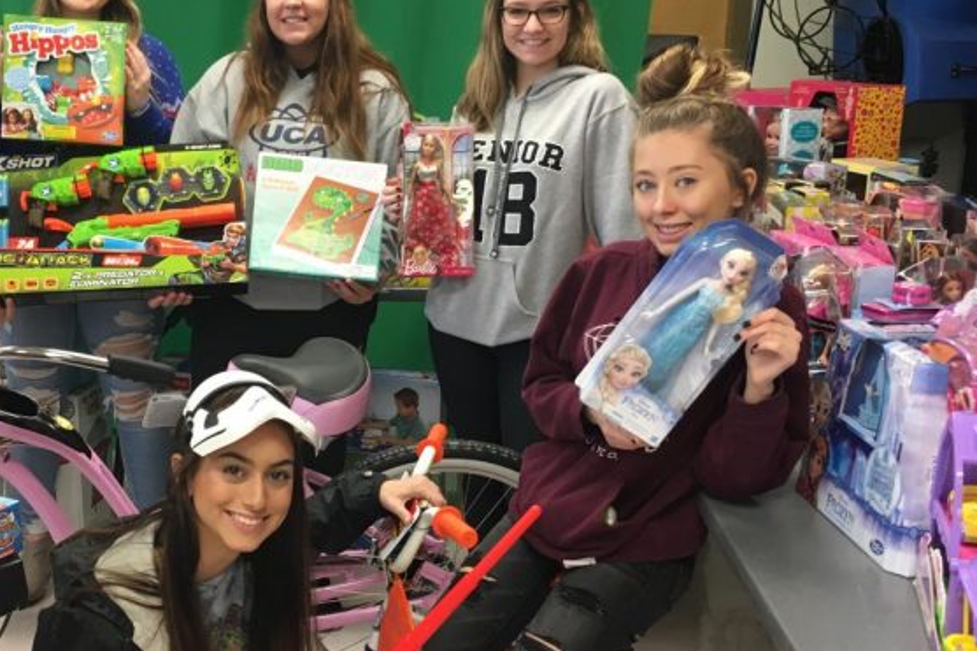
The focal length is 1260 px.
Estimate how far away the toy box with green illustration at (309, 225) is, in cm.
244.9
